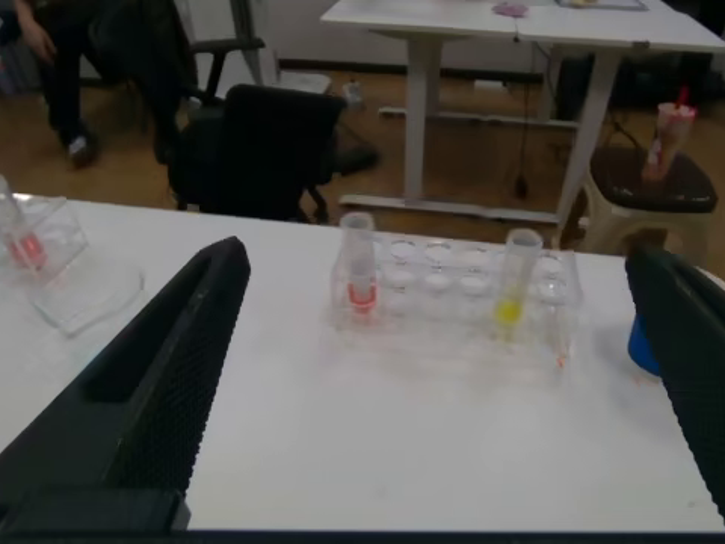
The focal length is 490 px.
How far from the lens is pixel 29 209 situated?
1.908ft

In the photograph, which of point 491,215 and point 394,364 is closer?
point 394,364

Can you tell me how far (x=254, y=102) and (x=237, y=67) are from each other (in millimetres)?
1213

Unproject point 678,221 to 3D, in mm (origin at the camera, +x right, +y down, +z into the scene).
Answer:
(787, -126, 1154)

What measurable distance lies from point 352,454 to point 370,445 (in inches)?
0.66

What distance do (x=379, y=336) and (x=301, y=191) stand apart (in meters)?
0.769

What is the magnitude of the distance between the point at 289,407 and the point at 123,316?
0.740ft

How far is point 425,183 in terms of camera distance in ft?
7.009

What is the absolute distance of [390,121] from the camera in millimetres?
2656

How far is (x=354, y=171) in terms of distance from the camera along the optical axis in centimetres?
222.9

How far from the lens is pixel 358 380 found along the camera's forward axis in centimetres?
46.4

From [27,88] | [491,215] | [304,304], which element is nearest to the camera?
[304,304]

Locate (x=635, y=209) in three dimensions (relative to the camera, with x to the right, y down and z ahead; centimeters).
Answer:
(68.0, -15.6, 116.9)

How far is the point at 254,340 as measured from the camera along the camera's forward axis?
1.668 ft

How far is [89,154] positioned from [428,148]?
157.7 centimetres

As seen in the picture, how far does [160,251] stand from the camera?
625 mm

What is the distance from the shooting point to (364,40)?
10.434 ft

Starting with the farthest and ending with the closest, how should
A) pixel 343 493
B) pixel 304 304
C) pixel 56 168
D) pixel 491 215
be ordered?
pixel 56 168
pixel 491 215
pixel 304 304
pixel 343 493

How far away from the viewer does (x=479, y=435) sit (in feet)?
1.353

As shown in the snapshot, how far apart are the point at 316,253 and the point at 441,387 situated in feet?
0.797

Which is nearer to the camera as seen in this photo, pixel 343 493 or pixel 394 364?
pixel 343 493

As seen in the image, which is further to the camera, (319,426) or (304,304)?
(304,304)

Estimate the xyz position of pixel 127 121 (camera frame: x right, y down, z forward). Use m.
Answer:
(-1.232, -0.792, 2.683)
